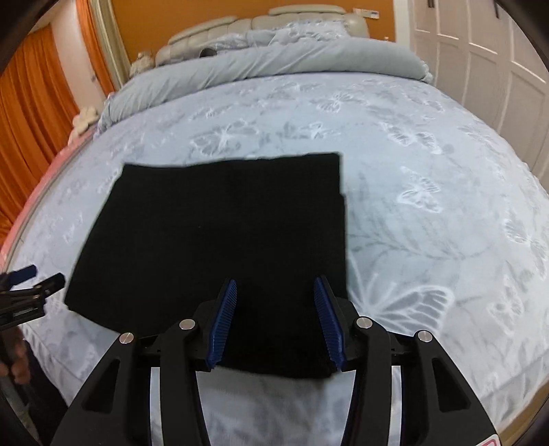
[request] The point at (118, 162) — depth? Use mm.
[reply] 434 millimetres
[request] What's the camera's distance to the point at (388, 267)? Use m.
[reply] 0.166 metres
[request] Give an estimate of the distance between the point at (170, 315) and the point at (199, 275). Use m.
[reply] 0.043 metres
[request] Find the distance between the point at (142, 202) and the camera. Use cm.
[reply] 21.9 centimetres
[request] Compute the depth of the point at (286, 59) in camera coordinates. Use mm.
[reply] 646 millimetres
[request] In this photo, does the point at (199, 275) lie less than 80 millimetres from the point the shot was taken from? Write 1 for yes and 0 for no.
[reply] 0
